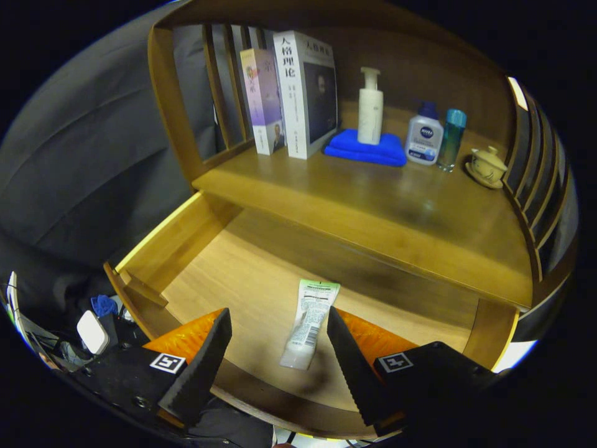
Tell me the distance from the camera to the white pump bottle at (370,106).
27.6 cm.
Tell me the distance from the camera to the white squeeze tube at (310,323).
21.5 cm.
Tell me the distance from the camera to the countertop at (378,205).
22.2 cm.
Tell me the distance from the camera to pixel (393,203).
22.4 cm.
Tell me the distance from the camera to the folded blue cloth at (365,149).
29.8 cm.
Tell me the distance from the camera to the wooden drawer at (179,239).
27.2 cm.
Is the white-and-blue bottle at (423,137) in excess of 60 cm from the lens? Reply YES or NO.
NO.
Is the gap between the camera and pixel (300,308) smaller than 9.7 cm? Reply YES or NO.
NO.
